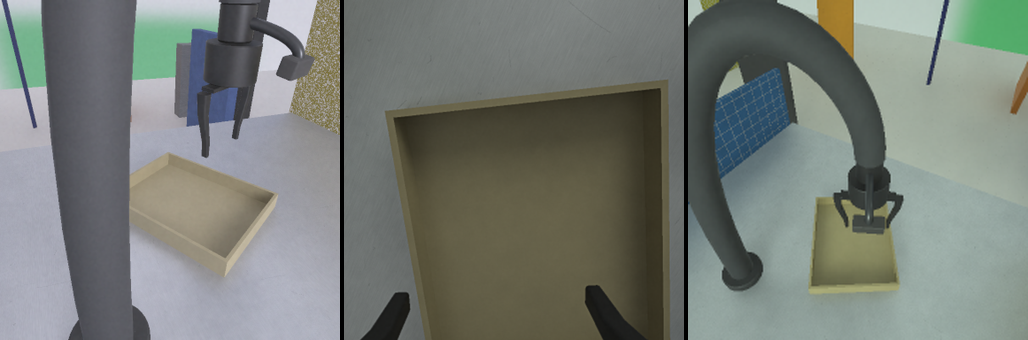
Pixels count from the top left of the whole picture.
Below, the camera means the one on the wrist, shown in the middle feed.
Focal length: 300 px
Operator: If you measured straight from point (x=584, y=231) to the tray near (x=536, y=223) with a ruler, what would you get? Don't use digits.
Robot: four centimetres
Operator: Could you estimate how far the tray near (x=536, y=223) is from the camera? Don't use digits.
Robot: twenty-seven centimetres
Operator: How far does point (x=569, y=57) lie from the point of view of this shot? Don't use digits.
Robot: twenty-five centimetres
Operator: How far is it from point (x=600, y=225) over to point (x=569, y=57)? Don't use digits.
Robot: fifteen centimetres
Operator: Where along the depth axis is point (x=487, y=205), counting from the camera? Don't use digits.
Robot: twenty-six centimetres
